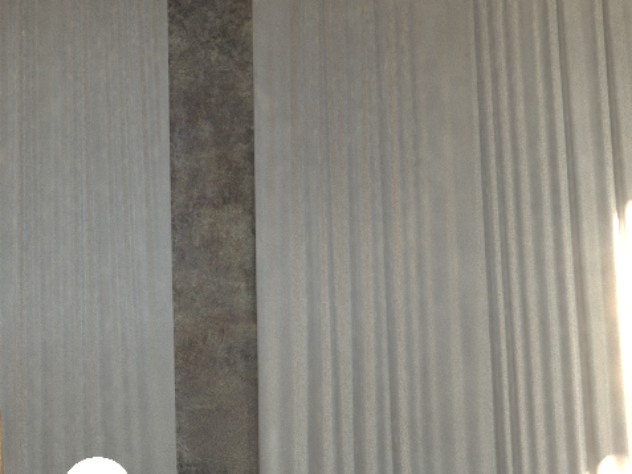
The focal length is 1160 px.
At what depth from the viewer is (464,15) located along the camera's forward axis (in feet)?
44.5

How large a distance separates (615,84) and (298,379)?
197 inches

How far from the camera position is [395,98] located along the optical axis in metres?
13.3

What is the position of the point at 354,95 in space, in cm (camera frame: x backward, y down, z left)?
(-1320, -156, -44)

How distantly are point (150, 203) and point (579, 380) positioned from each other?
5096 millimetres

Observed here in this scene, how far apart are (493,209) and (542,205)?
57 centimetres

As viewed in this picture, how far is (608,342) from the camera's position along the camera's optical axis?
502 inches

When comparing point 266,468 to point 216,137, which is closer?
point 266,468

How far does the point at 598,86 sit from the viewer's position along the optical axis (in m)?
13.5

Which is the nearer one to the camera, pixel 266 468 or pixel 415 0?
pixel 266 468

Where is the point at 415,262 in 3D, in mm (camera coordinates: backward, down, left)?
(-12833, 291, -1100)

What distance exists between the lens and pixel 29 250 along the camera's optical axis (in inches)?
494

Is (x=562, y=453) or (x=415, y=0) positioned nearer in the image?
(x=562, y=453)

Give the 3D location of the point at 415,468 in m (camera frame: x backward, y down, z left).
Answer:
(-12.29, 2.48, -1.06)

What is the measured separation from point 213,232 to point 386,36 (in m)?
2.97

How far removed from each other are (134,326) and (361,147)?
3170 mm

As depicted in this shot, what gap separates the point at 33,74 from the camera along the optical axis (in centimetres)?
1302

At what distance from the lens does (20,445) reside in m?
12.0

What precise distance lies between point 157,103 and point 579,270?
5037mm

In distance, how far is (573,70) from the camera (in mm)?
13486

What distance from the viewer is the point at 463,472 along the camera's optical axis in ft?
40.4
